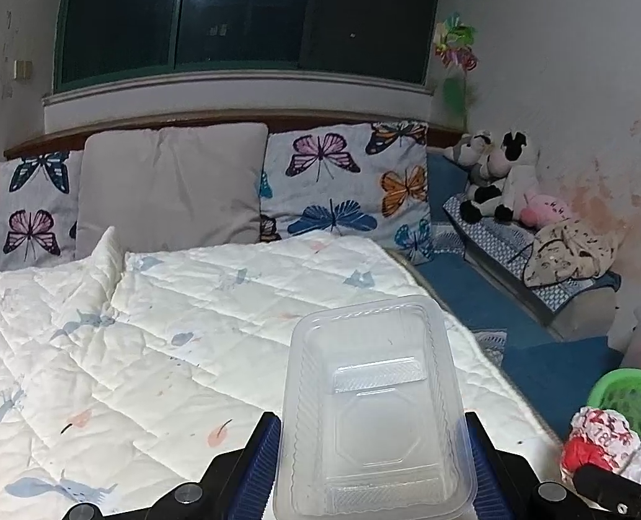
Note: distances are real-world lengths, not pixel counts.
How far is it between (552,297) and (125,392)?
982mm

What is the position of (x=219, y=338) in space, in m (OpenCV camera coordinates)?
(-0.097, 0.072, 0.350)

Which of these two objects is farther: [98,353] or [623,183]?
[623,183]

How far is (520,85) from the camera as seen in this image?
1.25m

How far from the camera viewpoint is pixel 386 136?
1168 millimetres

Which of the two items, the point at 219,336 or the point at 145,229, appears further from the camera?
the point at 145,229

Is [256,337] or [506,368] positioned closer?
[256,337]

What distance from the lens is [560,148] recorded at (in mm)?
1092

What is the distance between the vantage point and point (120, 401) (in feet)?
0.88

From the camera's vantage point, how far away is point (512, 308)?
3.360ft

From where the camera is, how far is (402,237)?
1209 millimetres

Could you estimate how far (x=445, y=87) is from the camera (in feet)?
5.05

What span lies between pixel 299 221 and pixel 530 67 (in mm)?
1066

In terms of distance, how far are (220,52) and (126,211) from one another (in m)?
1.17

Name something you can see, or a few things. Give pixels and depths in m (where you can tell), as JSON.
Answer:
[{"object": "quilt", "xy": [89, 373], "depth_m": 0.290}, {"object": "clear tray", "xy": [372, 420]}]

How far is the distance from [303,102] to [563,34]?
4.009 feet

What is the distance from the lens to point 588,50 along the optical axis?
89.8 cm

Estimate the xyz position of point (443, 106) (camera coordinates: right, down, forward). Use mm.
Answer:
(605, -821, 1803)
